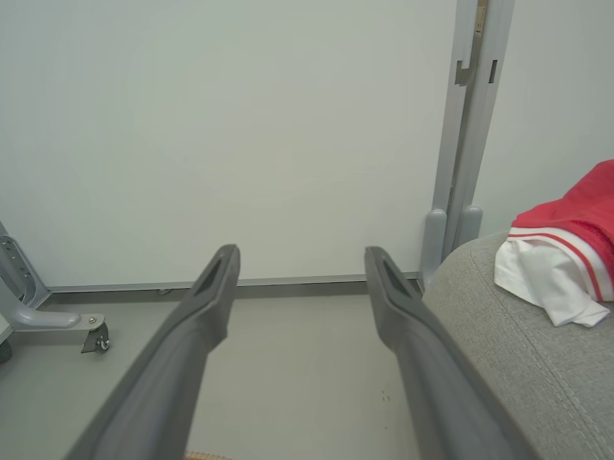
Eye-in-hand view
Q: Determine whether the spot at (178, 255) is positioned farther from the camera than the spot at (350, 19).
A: yes
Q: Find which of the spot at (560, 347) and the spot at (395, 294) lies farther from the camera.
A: the spot at (560, 347)
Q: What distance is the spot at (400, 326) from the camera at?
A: 80 millimetres
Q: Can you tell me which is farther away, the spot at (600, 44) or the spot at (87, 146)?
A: the spot at (87, 146)
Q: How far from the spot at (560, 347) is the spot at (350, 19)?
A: 525 millimetres
